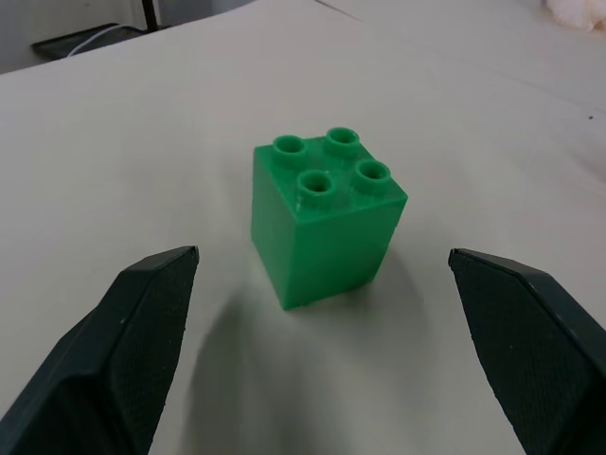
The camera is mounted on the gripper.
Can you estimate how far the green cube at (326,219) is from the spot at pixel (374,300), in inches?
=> 1.6 inches
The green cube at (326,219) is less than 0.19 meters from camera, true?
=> yes
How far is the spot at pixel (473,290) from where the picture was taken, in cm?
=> 8.8 centimeters
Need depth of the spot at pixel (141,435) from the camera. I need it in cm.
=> 6.5 centimeters
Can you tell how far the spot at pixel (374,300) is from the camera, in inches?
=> 4.7 inches
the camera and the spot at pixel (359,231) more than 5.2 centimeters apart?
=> yes
